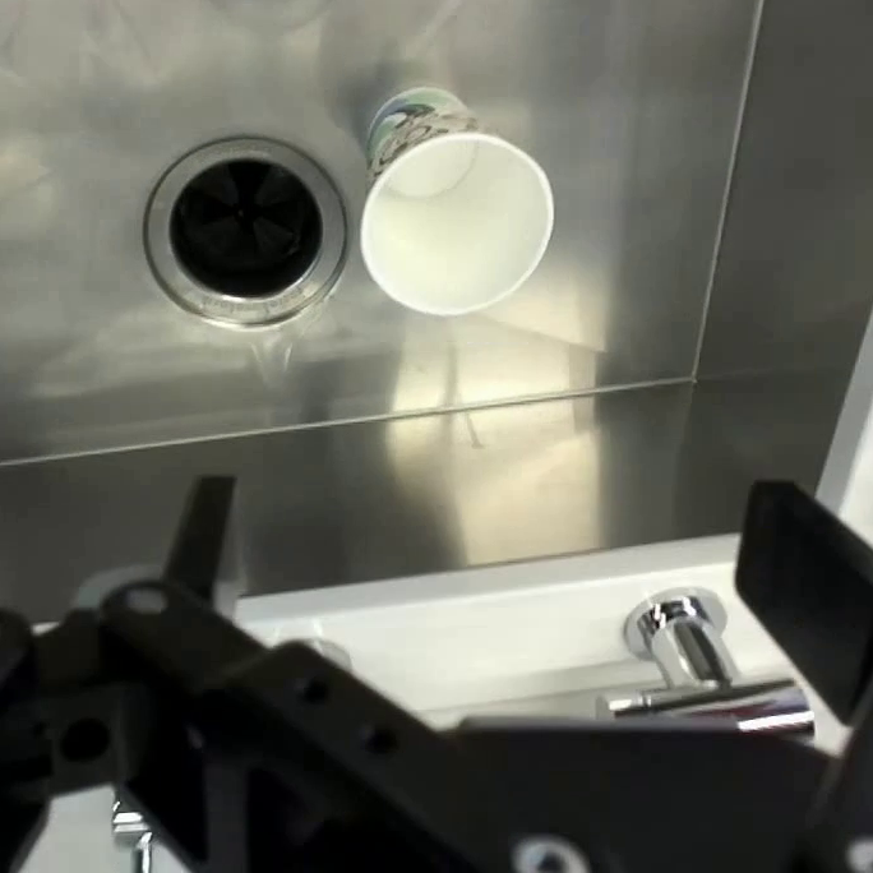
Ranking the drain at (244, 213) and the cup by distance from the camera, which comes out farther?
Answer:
the drain
